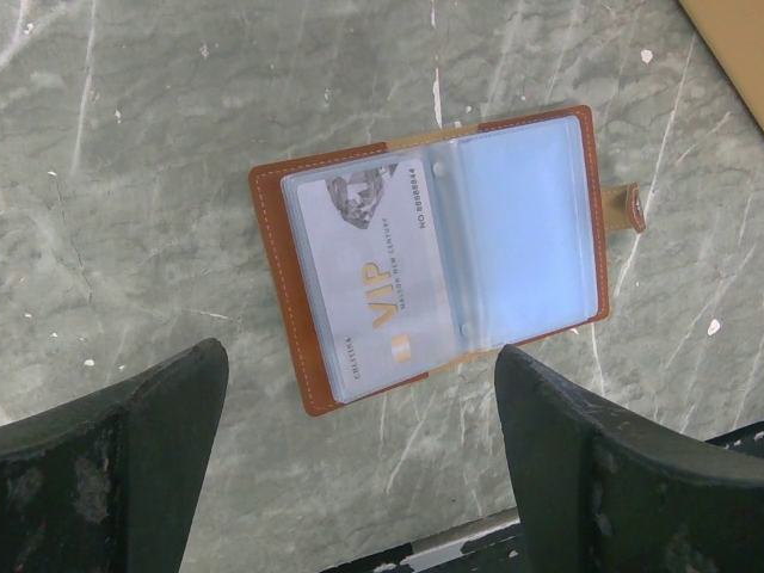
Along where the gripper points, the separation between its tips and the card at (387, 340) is 3.9 cm.
